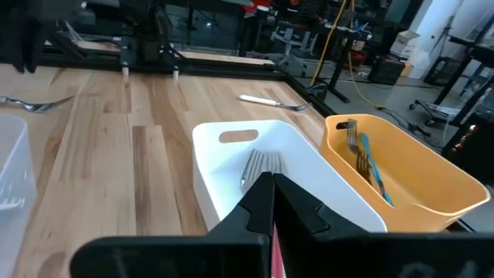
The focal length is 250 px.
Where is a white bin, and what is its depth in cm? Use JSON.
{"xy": [18, 184], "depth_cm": 21.0}
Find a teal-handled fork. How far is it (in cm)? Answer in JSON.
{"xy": [364, 138], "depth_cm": 44.5}
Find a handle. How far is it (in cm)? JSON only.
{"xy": [251, 99], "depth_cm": 57.0}
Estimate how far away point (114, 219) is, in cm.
26.0
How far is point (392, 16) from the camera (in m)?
4.778
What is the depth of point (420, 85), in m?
4.677
